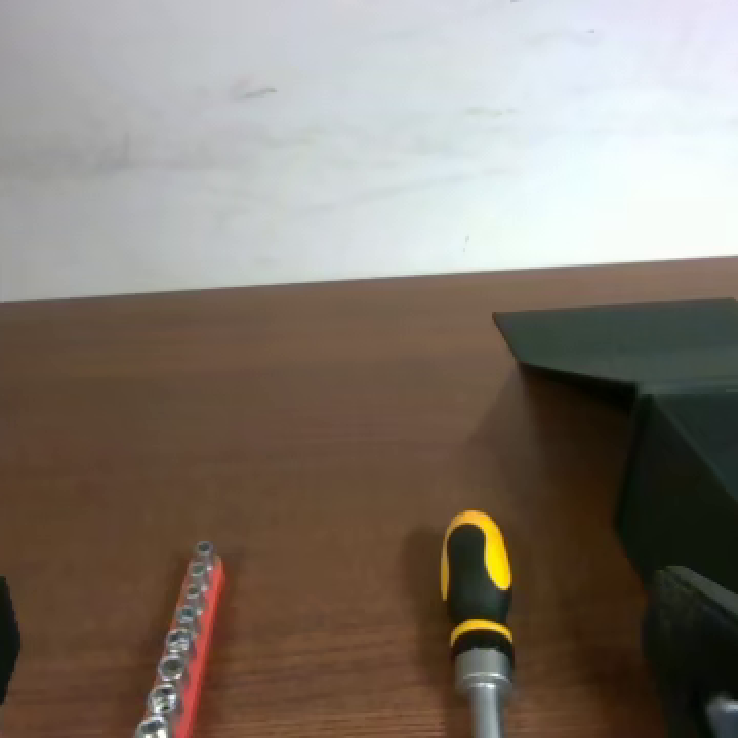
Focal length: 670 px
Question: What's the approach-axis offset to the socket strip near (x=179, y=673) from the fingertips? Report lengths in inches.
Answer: 4.2 inches

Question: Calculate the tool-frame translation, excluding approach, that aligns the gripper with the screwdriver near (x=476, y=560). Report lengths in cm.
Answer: right by 6.2 centimeters, down by 12.8 centimeters

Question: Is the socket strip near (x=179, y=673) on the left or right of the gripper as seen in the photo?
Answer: left

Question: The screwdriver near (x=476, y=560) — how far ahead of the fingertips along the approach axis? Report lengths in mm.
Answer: 151 millimeters

